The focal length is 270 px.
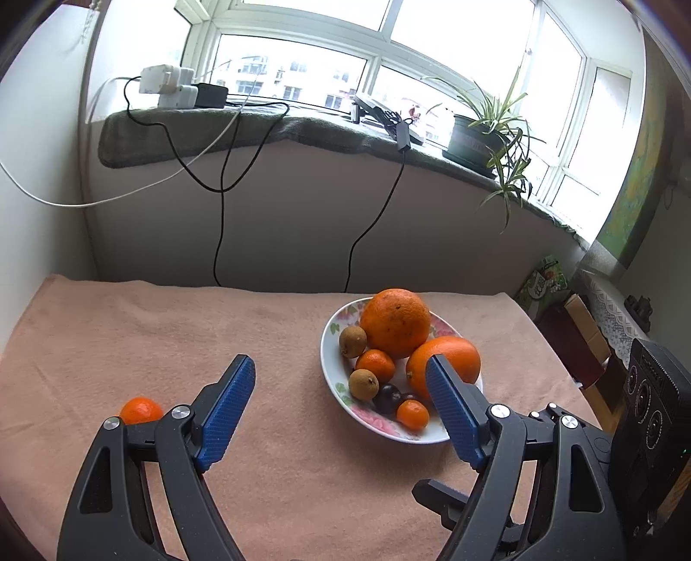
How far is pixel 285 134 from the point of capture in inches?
12.29

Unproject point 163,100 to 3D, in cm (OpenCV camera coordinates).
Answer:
(-28.0, -29.3, 26.9)

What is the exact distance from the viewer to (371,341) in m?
0.250

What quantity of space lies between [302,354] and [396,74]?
1.229 metres

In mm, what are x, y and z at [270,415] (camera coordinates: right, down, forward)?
(-58, 107, 197)

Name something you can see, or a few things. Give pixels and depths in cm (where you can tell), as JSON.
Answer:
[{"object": "flowered plate", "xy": [335, 373], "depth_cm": 22.0}, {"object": "loose mandarin", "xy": [140, 410], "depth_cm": 13.3}, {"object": "potted plant", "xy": [488, 134]}, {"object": "peach cloth", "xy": [172, 328], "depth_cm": 22.9}]

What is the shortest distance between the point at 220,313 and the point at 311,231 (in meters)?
0.217

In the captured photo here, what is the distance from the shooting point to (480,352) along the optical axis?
0.326 meters

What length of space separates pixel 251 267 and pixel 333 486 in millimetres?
362

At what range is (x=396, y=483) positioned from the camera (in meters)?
0.172

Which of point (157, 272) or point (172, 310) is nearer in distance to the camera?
point (172, 310)

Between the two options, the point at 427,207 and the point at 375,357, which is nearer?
the point at 375,357

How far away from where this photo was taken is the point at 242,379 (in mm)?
97

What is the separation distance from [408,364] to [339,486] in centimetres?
12.8

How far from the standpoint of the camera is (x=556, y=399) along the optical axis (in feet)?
0.909

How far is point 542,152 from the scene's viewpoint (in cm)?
127.1

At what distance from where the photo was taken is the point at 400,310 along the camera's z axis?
9.60 inches

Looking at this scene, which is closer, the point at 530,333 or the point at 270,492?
the point at 270,492
